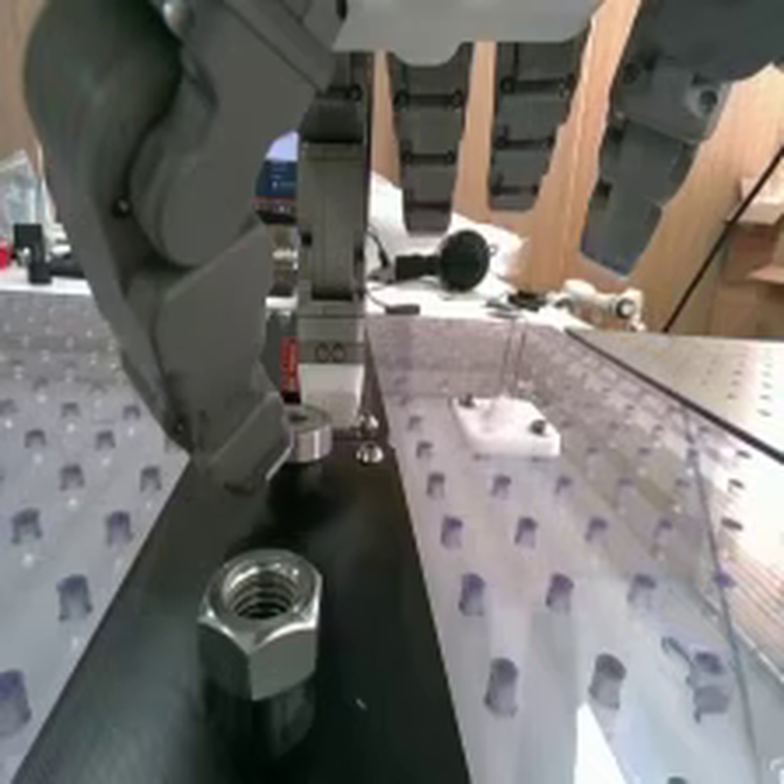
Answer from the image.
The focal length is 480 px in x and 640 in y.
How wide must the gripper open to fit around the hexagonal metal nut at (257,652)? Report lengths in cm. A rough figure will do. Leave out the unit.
2

